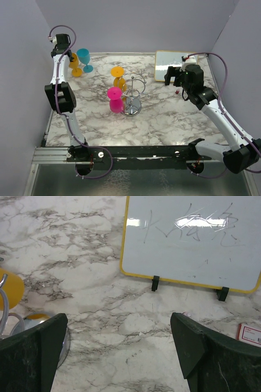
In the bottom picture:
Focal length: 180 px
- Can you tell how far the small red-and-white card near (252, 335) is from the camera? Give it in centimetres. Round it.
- About 36 centimetres from the camera.
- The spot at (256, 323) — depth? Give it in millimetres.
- 382 millimetres from the camera.
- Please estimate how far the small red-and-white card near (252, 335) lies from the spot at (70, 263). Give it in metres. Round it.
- Close to 0.46 metres.
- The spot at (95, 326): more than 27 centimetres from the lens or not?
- yes
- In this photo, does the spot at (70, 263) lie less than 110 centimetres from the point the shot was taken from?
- yes
